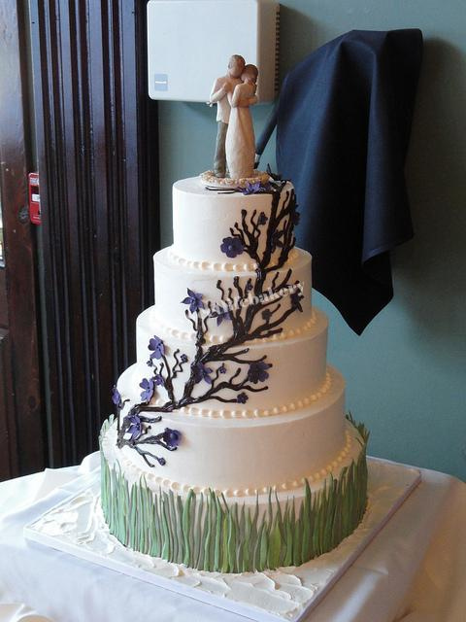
Along whichever side is longest, how long is the navy blue hanging cloth seen at (350, 160)? In m, please. Return JSON.
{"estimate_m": 0.57}
please estimate depth for the navy blue hanging cloth seen at (350, 160)
In m, please. Return JSON.
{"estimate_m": 2.40}
how far away is the navy blue hanging cloth seen at (350, 160) from the bride and groom cake topper seen at (234, 125)
In m, please. Return JSON.
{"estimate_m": 0.44}
From where this photo was taken, how far away is the bride and groom cake topper seen at (234, 125)? In m, please. Return JSON.
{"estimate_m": 2.02}
Which one is physically bigger: the red fire alarm pull station seen at (34, 198), or the groom figurine seen at (224, 109)? Return JSON.
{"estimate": "groom figurine"}
Which would the camera see as farther away: the bride figurine seen at (242, 126) or the red fire alarm pull station seen at (34, 198)? Return JSON.
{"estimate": "red fire alarm pull station"}
